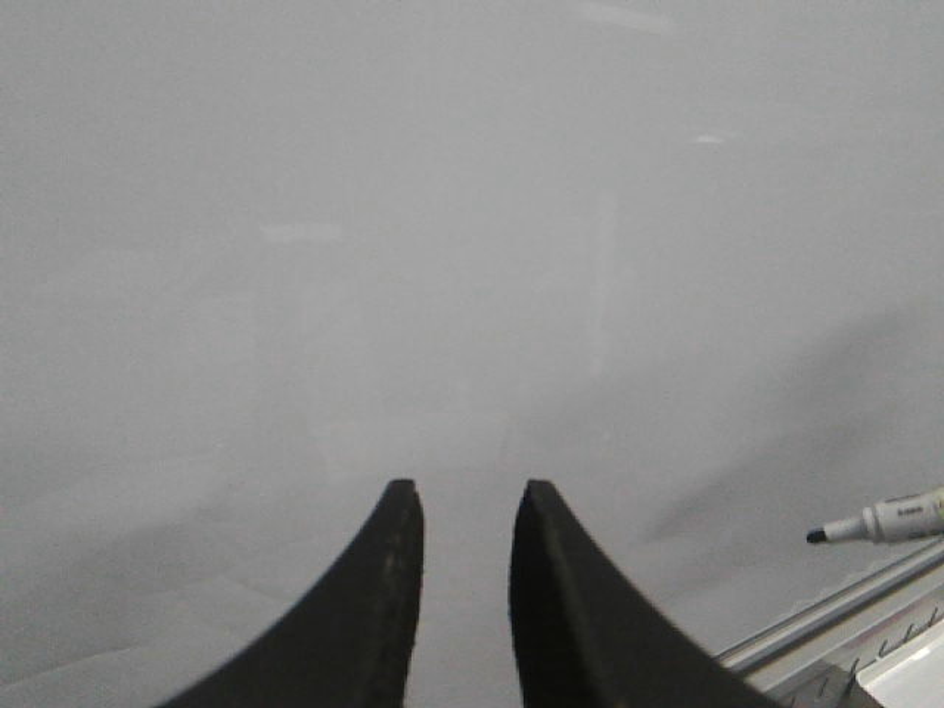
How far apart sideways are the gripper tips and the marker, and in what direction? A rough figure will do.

6 inches right

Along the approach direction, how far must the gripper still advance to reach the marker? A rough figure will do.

5 inches

